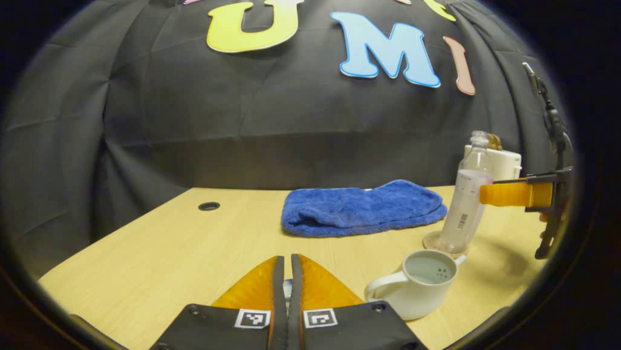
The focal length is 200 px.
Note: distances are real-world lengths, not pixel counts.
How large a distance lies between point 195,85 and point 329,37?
0.472 metres

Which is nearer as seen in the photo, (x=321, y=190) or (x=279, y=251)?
(x=279, y=251)

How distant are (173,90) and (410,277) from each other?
2.451 ft

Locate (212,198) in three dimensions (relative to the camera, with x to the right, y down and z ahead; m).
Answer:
(-0.277, 0.079, 0.498)

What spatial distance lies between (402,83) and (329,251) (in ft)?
1.923

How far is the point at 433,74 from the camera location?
49.5 cm

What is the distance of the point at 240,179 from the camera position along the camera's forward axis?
0.589m

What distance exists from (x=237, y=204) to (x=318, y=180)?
0.827ft

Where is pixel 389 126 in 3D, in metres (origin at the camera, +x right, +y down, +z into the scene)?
(0.247, -0.166, 0.544)

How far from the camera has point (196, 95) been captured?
481mm

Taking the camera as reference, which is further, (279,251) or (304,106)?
(304,106)

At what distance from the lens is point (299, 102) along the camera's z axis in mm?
525

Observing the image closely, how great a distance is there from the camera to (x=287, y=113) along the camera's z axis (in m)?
0.531

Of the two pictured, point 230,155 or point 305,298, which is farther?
point 230,155

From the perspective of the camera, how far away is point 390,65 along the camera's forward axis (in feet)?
1.632

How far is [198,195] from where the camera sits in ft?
1.713

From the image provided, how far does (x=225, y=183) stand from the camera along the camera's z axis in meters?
0.593
